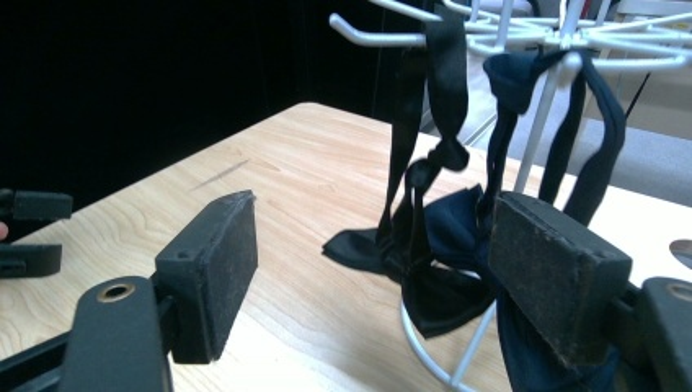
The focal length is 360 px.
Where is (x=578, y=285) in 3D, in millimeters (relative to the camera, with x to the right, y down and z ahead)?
(44, 17, 67)

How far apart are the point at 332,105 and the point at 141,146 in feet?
2.446

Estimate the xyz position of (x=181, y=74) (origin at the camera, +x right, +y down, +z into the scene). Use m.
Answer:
(-0.509, -0.378, 1.101)

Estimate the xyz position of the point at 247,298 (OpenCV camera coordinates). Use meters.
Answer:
(-0.081, 0.084, 0.292)

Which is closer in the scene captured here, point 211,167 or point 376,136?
point 211,167

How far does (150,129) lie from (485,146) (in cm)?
148.5

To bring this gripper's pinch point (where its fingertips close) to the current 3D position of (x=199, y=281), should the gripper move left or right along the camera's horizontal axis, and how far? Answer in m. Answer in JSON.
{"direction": "left", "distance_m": 0.037}

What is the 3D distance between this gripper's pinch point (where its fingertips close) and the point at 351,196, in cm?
28.8

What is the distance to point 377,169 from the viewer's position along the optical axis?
44.5 cm

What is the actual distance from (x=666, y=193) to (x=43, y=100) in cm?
215.7

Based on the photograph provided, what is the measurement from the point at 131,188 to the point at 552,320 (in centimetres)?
46.1

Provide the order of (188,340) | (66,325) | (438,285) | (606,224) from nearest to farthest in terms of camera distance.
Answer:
(188,340) → (438,285) → (66,325) → (606,224)

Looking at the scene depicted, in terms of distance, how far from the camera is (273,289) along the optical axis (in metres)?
0.299

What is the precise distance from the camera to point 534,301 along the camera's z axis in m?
0.080

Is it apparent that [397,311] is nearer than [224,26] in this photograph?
Yes

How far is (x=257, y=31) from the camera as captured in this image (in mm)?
1256

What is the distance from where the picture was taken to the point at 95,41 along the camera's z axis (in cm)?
88.1

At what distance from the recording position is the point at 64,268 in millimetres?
322

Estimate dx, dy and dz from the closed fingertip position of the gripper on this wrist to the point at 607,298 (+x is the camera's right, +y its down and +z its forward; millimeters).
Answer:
(40, 13, -46)

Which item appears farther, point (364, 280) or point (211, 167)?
point (211, 167)

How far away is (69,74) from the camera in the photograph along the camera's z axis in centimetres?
86.2

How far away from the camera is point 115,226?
0.368 m

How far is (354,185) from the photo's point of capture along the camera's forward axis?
0.418 metres

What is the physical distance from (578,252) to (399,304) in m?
0.230

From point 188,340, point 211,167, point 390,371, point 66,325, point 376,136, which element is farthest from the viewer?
point 376,136

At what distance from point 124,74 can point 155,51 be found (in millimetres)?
111

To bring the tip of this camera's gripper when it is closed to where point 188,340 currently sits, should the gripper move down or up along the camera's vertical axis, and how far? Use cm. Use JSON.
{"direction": "down", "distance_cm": 2.2}
